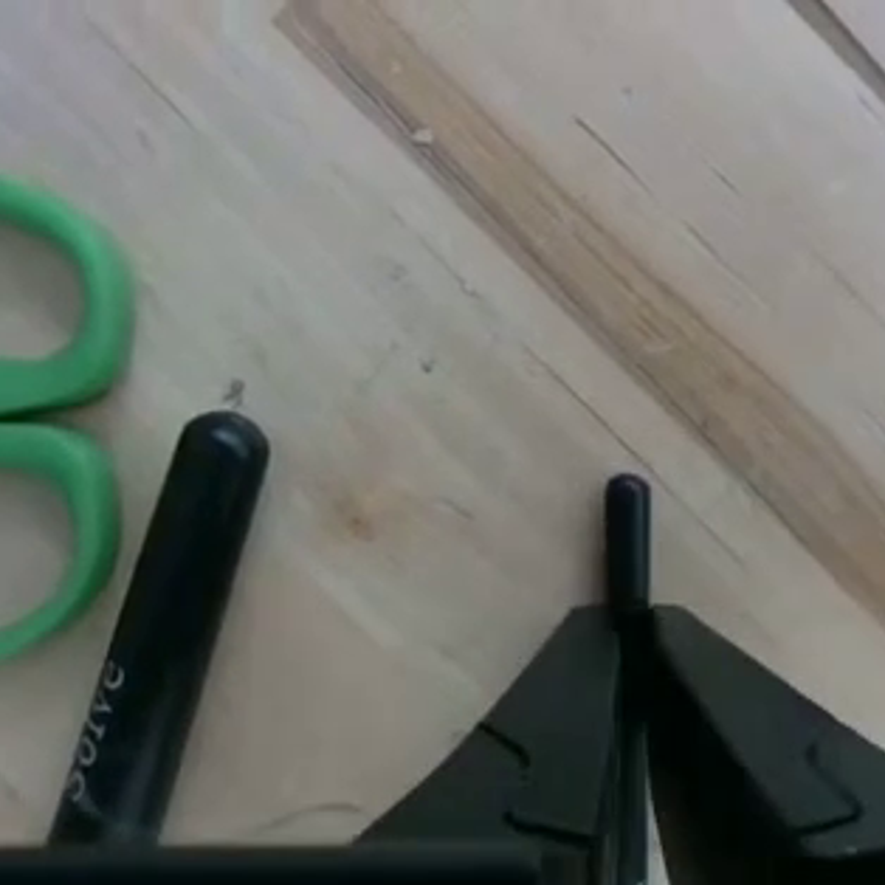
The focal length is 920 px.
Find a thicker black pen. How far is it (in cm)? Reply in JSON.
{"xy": [164, 635], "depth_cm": 10.0}
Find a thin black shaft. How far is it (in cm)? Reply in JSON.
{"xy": [627, 598], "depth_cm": 10.5}
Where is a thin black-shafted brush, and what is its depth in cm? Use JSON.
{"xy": [627, 536], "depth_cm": 10.4}
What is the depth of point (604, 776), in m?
0.068
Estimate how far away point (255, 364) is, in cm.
10.3
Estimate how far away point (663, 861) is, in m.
0.110
